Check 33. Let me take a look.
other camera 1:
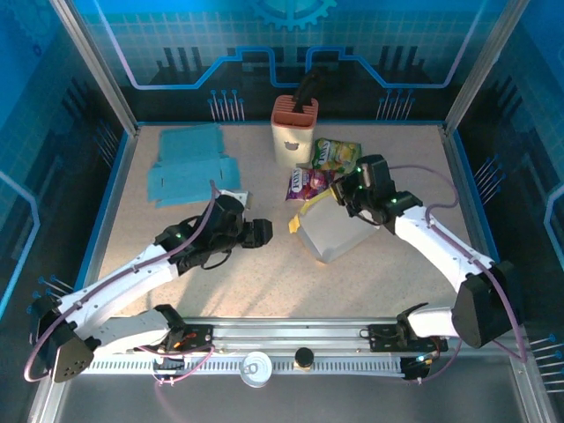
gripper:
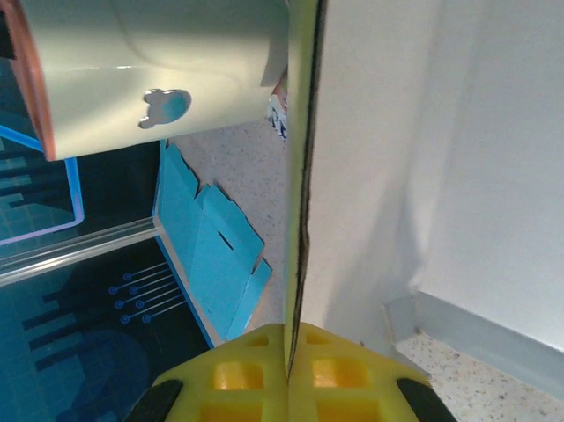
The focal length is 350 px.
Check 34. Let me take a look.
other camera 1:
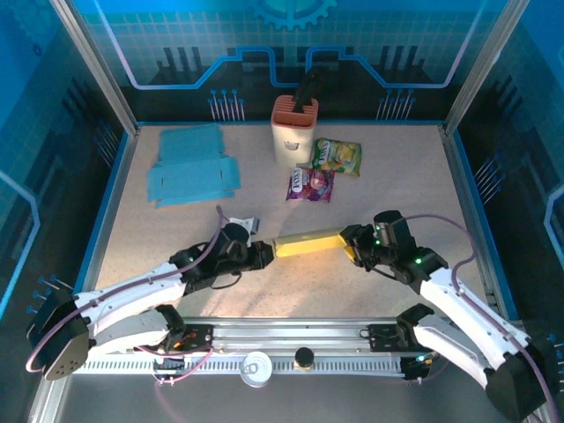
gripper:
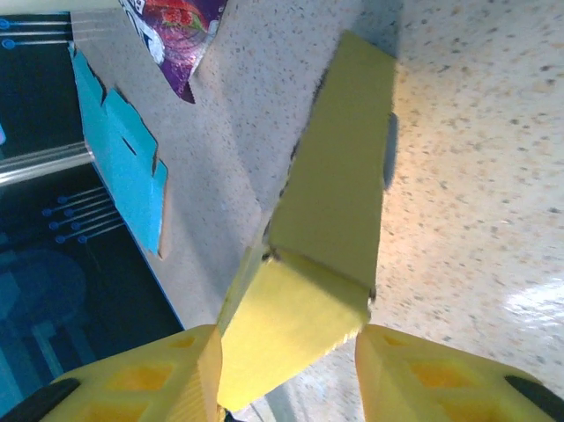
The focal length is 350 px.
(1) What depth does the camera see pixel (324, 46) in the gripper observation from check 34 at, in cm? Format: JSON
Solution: {"value_cm": 19.7}
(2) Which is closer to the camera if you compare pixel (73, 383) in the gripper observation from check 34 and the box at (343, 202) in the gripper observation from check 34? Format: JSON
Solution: {"value": "pixel (73, 383) in the gripper observation from check 34"}
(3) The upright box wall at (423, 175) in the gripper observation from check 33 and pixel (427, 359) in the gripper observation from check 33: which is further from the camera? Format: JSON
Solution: {"value": "pixel (427, 359) in the gripper observation from check 33"}
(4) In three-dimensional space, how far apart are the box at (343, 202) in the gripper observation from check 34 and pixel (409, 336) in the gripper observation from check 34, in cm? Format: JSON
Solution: {"value_cm": 4.0}
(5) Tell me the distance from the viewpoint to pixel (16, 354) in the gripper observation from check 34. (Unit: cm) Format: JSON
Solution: {"value_cm": 65.2}
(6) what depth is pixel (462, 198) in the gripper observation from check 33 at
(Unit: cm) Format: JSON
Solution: {"value_cm": 21.8}
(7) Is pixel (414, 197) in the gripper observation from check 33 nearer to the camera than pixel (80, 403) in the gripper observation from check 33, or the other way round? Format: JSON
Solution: {"value": "pixel (414, 197) in the gripper observation from check 33"}
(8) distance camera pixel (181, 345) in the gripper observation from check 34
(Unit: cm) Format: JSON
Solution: {"value_cm": 7.9}
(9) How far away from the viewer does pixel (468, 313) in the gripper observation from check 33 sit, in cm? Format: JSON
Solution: {"value_cm": 24.0}
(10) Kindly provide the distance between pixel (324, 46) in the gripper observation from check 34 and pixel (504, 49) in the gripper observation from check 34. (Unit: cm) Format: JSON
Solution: {"value_cm": 9.5}
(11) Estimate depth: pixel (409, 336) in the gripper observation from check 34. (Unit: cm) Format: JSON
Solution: {"value_cm": 8.1}
